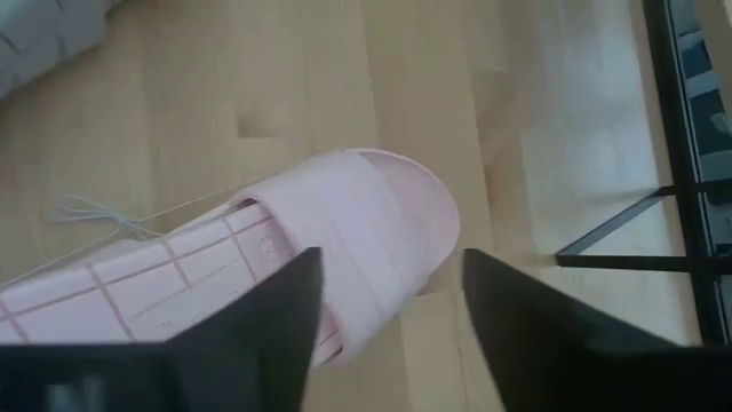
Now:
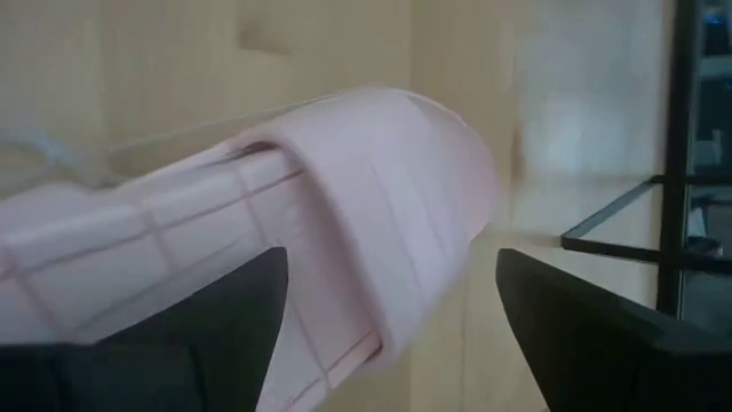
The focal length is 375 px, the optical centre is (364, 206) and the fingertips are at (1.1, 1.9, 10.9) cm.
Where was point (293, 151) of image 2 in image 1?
[263, 204]
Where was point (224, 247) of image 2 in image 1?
[220, 268]
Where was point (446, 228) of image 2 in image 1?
[401, 250]
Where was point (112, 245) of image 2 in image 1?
[150, 268]
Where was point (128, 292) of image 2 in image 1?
[161, 297]
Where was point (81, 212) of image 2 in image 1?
[134, 250]
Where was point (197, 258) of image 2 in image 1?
[202, 275]
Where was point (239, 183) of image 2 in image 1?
[227, 227]
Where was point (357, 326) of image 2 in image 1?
[324, 327]
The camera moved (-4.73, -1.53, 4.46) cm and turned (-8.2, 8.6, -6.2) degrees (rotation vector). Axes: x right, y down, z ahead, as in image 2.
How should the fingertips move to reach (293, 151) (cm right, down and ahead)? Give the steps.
Match in image 1: (263, 204)
Lens distortion: small
Corrected for the turn = (263, 204) rotated by (8.2, -8.6, 6.2) degrees = (202, 133)
Shift in x = 202 - 293 = -91 px
Pixels from centre = 202 - 364 = -162 px
Depth = (focal length × move right - pixels from centre × move ahead) / shift = (375 × (-4.73) - (-162) × 4.46) / (-91) = (-1773.75 - (-722.52)) / (-91) = -1051.23 / (-91) = 11.6 cm
Right of the camera = (x - centre x) × depth / focal length = (293 - 364) × 11.6 / 375 = -2.2 cm
Down from the camera = (y - centre y) × depth / focal length = (151 - 206) × 11.6 / 375 = -1.7 cm
Offset = (right, down, depth) - fingertips = (-2.2, -1.7, 11.6) - (1.1, 1.9, 10.9) = (-3.3, -3.6, 0.7) cm
Between the fingers? no
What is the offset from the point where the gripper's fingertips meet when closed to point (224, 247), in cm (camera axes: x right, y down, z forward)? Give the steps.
Match in image 1: (220, 268)
Lens distortion: small
Corrected for the turn = (220, 268) rotated by (8.2, -8.6, 6.2) degrees = (150, 196)
Shift in x = 150 - 224 = -74 px
Pixels from centre = 150 - 364 = -214 px
Depth = (focal length × move right - pixels from centre × move ahead) / shift = (375 × (-4.73) - (-214) × 4.46) / (-74) = (-1773.75 - (-954.44)) / (-74) = -819.31 / (-74) = 11.1 cm
Right of the camera = (x - centre x) × depth / focal length = (224 - 364) × 11.1 / 375 = -4.1 cm
Down from the camera = (y - centre y) × depth / focal length = (247 - 206) × 11.1 / 375 = 1.2 cm
Offset = (right, down, depth) - fingertips = (-4.1, 1.2, 11.1) - (1.1, 1.9, 10.9) = (-5.2, -0.7, 0.2) cm
Between the fingers? no
